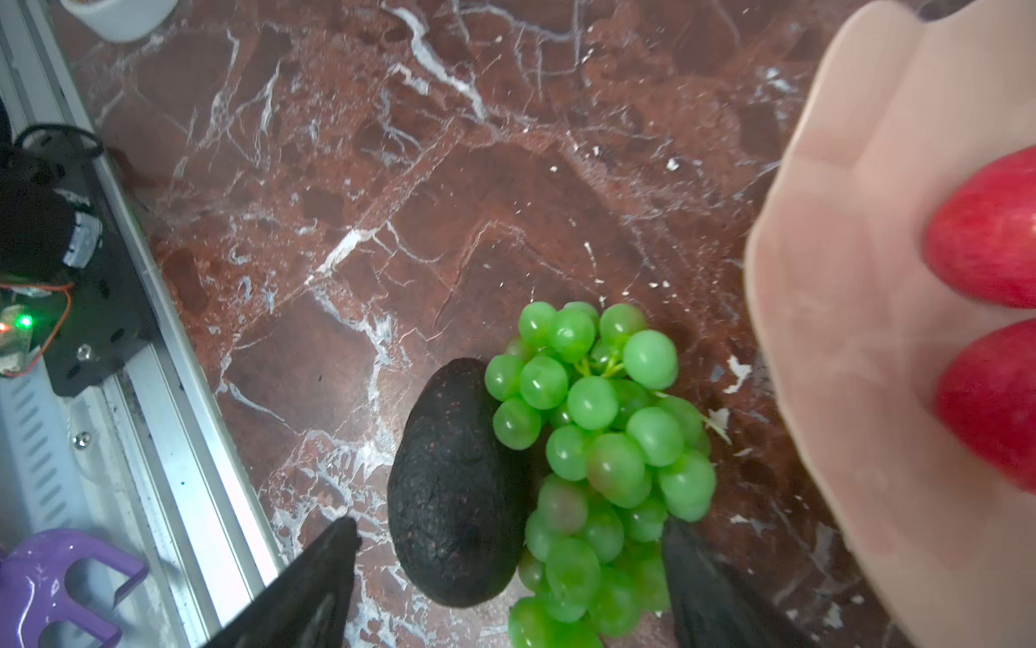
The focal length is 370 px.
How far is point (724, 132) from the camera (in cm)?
20.0
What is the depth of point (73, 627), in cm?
19.8
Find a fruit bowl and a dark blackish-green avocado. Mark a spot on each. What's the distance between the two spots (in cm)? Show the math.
Fruit bowl: pixel (922, 100), depth ≈ 14.9 cm
Dark blackish-green avocado: pixel (458, 480), depth ≈ 13.5 cm
Difference across the image ≈ 23.4 cm
Depth difference = 14.9 - 13.5 = 1.4 cm
Total distance = √(difference across the image² + depth difference²) = √(23.4² + 1.4²) = 23.4 cm
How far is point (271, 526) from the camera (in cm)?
19.8
